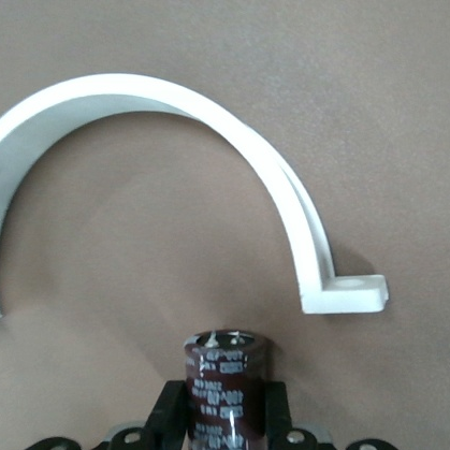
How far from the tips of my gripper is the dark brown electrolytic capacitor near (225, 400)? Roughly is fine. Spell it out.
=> Two centimetres.
